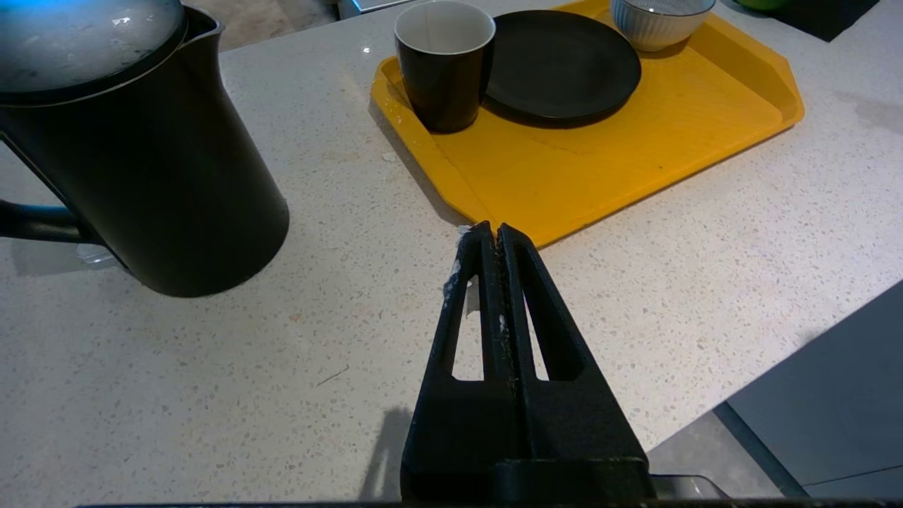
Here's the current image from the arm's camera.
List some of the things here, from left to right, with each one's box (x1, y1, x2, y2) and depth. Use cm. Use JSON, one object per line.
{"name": "black pitcher", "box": [0, 0, 289, 296], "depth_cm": 24.6}
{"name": "yellow tray", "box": [371, 14, 804, 246], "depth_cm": 50.6}
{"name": "black cup", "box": [394, 0, 495, 133], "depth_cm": 45.6}
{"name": "black plate", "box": [486, 11, 641, 126], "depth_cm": 52.4}

